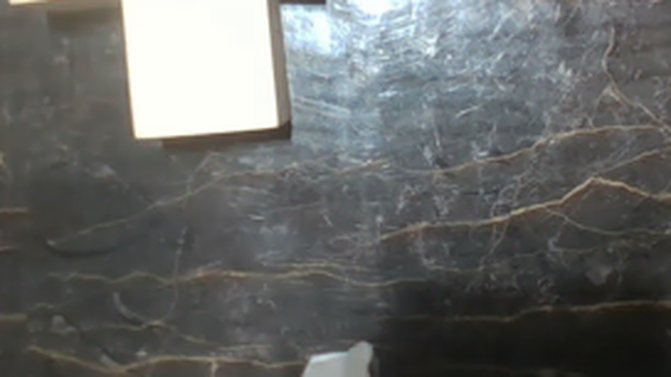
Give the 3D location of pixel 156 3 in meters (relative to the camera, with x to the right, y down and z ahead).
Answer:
(-0.060, -0.062, 0.375)

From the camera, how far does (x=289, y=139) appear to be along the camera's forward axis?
1.396ft

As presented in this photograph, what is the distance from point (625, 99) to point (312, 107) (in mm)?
119

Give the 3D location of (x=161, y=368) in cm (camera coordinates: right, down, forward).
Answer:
(-6.6, 6.8, 43.7)

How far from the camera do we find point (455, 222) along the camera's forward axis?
425mm

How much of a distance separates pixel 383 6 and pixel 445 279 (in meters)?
0.107

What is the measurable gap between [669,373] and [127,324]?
8.17 inches

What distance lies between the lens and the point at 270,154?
42.6 centimetres

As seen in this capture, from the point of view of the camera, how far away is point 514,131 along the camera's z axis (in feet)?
1.379

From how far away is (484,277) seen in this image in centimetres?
42.7

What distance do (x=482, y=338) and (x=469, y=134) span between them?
7.8cm

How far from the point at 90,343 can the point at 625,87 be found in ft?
0.741

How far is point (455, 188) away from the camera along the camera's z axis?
424 mm

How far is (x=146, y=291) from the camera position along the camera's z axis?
43.4 cm

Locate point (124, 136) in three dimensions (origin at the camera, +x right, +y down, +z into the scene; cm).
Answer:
(-8.0, -2.0, 42.9)

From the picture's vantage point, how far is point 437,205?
425 mm

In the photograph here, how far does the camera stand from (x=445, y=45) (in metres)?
0.419

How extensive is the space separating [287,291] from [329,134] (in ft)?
0.205
